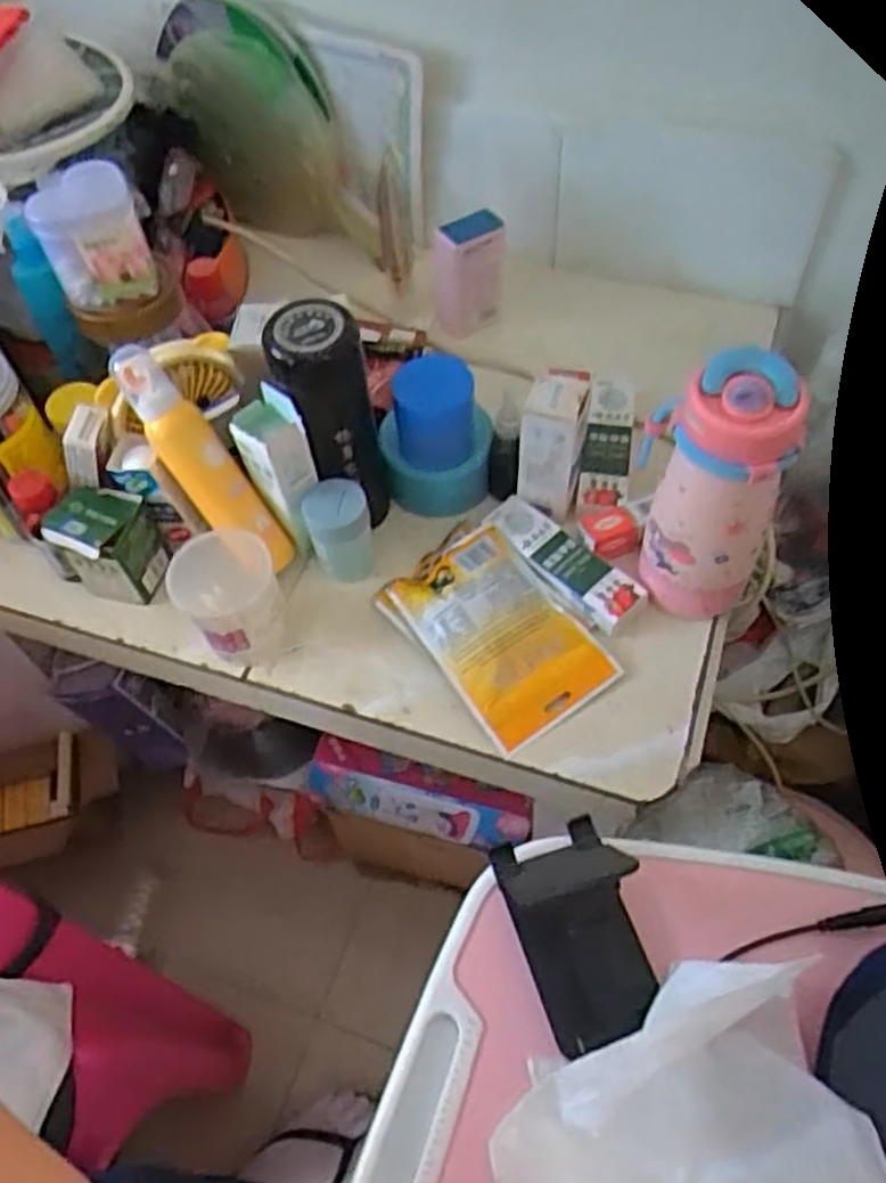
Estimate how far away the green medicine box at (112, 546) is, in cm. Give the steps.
Edge pixels: (43, 541), (164, 541)
True size ≈ 9.8 cm
Size in the image = 164 − 43 = 121 px
Focal length ≈ 850 px
Distance = focal length × true size / size in the image = 850 × 9.8 / 121 = 68.8 cm
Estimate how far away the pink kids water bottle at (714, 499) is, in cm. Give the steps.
Edge pixels: (760, 348), (662, 609)
True size ≈ 19.6 cm
Size in the image = √((760 − 662)² + (609 − 348)²) = 279 px
Distance = focal length × true size / size in the image = 850 × 19.6 / 279 = 59.7 cm
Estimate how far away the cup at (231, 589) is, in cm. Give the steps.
Edge pixels: (232, 529), (232, 664)
True size ≈ 10.5 cm
Size in the image = 664 − 529 = 135 px
Distance = focal length × true size / size in the image = 850 × 10.5 / 135 = 66.1 cm
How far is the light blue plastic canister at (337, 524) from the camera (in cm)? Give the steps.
Edge pixels: (327, 479), (353, 582)
True size ≈ 8.5 cm
Size in the image = √((353 − 327)² + (582 − 479)²) = 106 px
Distance = focal length × true size / size in the image = 850 × 8.5 / 106 = 68.2 cm
